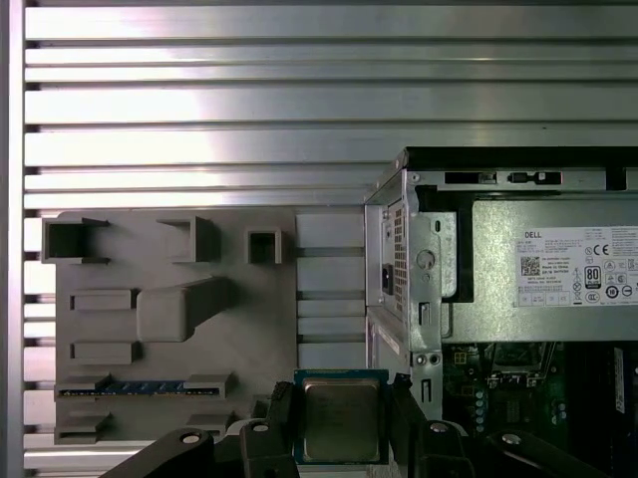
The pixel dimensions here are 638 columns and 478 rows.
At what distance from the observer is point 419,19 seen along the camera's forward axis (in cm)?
37.3

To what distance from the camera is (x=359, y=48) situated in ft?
1.223

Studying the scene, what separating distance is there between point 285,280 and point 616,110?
13.98 inches

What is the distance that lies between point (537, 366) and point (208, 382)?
0.289 m

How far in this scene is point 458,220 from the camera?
19.9 cm

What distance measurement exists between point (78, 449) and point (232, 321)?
18.6cm

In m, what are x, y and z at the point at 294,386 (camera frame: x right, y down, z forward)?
(-0.009, 0.055, 0.153)

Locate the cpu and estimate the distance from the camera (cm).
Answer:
(341, 421), 15.1 cm

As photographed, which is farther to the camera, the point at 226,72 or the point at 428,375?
the point at 226,72

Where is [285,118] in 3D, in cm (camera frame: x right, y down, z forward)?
(-3.0, -11.9, 37.1)

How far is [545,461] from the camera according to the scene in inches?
3.72

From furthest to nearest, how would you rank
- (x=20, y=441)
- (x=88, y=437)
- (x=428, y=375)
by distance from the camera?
1. (x=20, y=441)
2. (x=88, y=437)
3. (x=428, y=375)

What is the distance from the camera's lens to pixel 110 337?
0.356m

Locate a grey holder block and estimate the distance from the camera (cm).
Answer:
(174, 319), 22.0 cm

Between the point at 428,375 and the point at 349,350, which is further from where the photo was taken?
the point at 349,350

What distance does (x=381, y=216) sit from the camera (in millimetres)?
351

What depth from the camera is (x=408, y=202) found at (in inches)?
7.81

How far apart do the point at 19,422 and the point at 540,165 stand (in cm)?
46.9

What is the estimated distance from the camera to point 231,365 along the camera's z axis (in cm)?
35.8
